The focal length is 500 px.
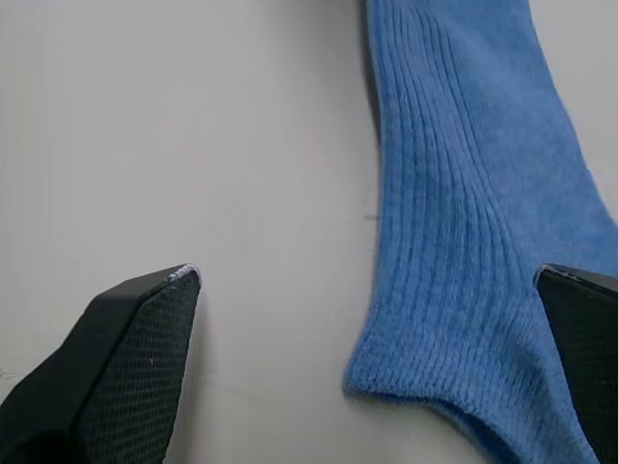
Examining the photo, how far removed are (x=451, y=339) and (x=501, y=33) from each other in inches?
4.83

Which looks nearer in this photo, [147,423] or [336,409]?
[147,423]

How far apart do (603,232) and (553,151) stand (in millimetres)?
29

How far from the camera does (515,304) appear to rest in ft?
0.392

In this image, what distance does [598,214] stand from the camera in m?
0.148

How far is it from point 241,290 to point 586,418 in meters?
0.073

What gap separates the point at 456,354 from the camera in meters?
0.114

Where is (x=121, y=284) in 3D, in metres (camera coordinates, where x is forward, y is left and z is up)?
(0.085, 0.031, -0.009)

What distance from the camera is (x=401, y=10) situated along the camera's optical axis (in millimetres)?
167

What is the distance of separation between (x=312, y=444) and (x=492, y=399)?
0.041 m

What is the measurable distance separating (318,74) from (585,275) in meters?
0.098

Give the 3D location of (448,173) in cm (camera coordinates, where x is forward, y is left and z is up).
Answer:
(13.4, -3.8, 1.6)

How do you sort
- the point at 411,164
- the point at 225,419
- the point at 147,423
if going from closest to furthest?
1. the point at 147,423
2. the point at 225,419
3. the point at 411,164

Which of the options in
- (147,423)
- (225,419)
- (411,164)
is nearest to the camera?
(147,423)

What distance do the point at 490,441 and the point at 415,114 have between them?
88mm

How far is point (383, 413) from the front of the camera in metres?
0.109

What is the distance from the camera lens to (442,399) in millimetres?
110

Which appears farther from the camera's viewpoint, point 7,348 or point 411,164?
point 411,164

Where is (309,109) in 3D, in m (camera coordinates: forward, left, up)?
(0.145, 0.000, 0.036)

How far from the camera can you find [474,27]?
7.01 inches

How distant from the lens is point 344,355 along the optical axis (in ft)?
0.369

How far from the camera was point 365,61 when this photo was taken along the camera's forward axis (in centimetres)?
16.0
